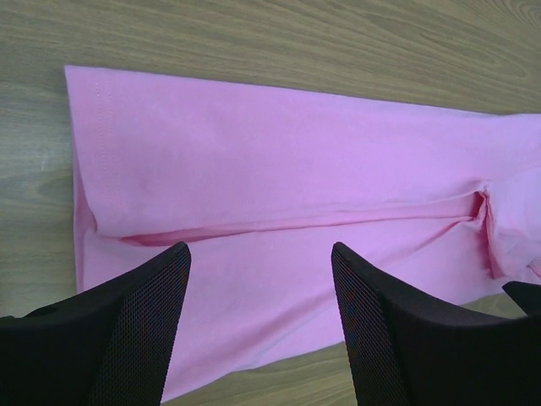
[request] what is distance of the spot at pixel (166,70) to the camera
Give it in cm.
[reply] Around 22.8 cm
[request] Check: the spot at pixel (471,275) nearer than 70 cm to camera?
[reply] Yes
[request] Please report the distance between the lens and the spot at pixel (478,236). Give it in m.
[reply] Around 0.407 m
